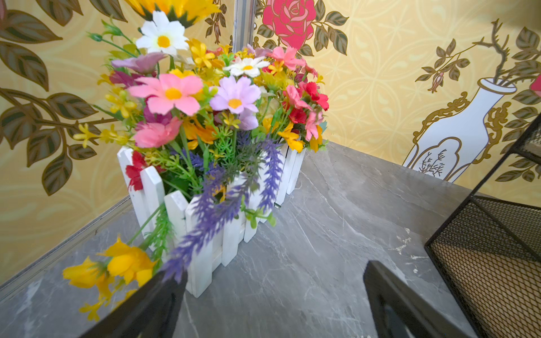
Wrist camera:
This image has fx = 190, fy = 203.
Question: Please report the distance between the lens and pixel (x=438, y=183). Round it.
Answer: Maybe 17 in.

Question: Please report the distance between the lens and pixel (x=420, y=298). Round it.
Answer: Maybe 3 in.

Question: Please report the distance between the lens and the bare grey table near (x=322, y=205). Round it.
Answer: Maybe 12 in.

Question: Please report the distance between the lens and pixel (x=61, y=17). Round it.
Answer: Maybe 7 in.

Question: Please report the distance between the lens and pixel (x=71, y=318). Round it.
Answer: Maybe 6 in.

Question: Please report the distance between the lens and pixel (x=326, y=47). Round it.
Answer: Maybe 17 in.

